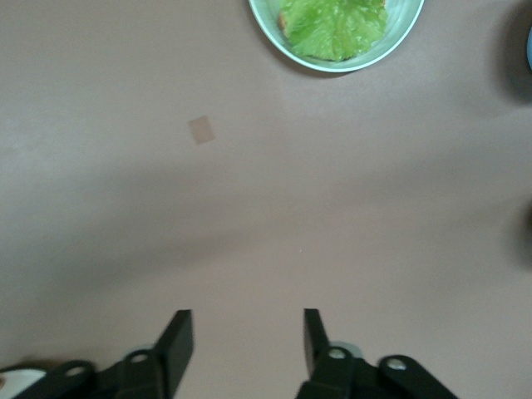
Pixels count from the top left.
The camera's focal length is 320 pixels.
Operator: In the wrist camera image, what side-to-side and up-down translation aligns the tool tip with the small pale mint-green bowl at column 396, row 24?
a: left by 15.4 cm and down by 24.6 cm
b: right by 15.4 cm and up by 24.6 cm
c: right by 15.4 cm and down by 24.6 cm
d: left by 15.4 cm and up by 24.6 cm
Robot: b
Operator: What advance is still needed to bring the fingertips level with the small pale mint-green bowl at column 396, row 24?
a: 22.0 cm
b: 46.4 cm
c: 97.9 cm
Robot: a
